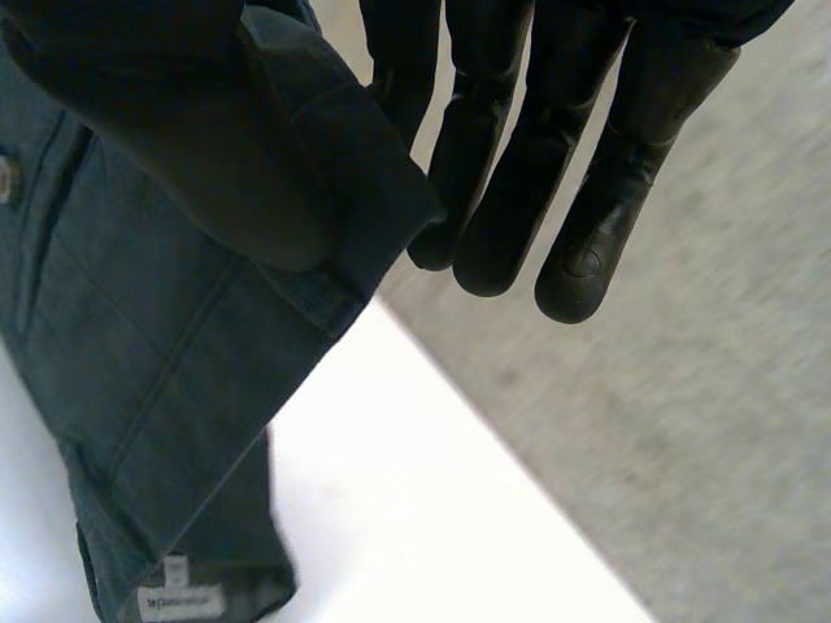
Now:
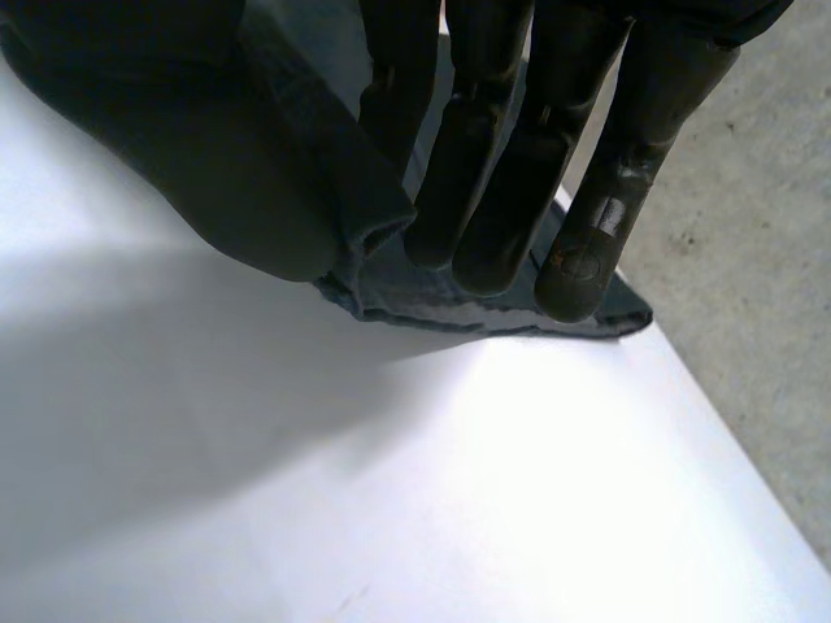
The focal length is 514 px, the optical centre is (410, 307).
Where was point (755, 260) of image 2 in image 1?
[555, 386]
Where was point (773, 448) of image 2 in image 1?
[599, 527]
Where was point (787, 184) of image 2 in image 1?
[562, 331]
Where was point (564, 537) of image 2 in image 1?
out of view
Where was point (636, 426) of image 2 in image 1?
[455, 545]
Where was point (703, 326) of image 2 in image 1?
[533, 439]
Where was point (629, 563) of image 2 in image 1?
out of view
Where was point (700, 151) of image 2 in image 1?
[504, 310]
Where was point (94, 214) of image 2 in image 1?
[56, 525]
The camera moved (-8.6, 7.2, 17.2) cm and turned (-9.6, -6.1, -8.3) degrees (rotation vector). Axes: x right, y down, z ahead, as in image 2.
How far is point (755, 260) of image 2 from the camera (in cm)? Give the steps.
Match in image 1: (555, 386)
Lens distortion: small
Without the rotation = (555, 386) rotated by (9.6, 6.1, 8.3) degrees = (606, 325)
Shift in x = 606 - 755 = -149 px
Pixels from centre = 606 - 410 = 196 px
Depth = (focal length × move right - pixels from centre × move ahead) / shift = (514 × (-8.6) - 196 × 17.2) / (-149) = (-4420.4 - 3371.2) / (-149) = -7791.6 / (-149) = 52.3 cm
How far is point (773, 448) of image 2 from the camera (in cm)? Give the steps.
Match in image 1: (599, 527)
Lens distortion: small
Without the rotation = (599, 527) rotated by (9.6, 6.1, 8.3) degrees = (622, 466)
Shift in x = 622 - 773 = -151 px
Pixels from centre = 622 - 410 = 212 px
Depth = (focal length × move right - pixels from centre × move ahead) / shift = (514 × (-8.6) - 212 × 17.2) / (-151) = (-4420.4 - 3646.4) / (-151) = -8066.8 / (-151) = 53.4 cm
